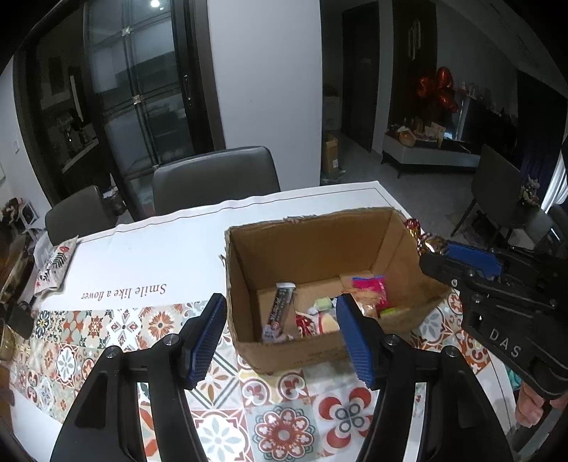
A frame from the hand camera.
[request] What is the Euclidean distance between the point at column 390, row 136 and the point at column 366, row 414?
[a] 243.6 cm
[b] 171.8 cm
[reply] a
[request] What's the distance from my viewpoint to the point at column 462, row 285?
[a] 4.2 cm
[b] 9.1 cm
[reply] b
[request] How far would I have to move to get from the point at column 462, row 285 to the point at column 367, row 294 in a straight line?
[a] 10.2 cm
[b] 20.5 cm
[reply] b
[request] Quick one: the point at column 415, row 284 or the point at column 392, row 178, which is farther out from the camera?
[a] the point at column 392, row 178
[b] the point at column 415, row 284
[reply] a
